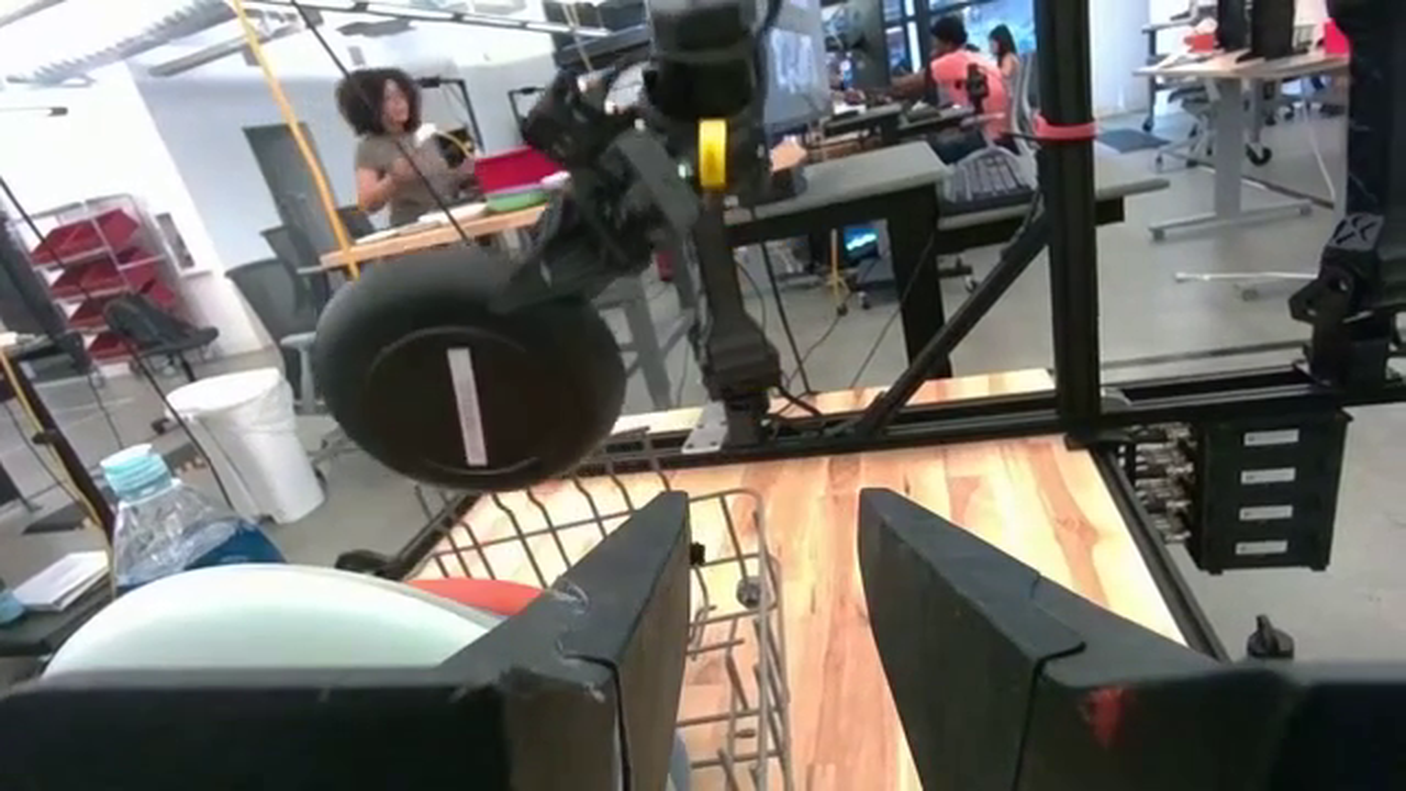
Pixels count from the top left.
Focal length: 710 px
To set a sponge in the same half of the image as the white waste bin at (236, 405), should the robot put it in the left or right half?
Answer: left
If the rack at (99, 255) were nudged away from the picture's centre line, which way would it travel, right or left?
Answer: left
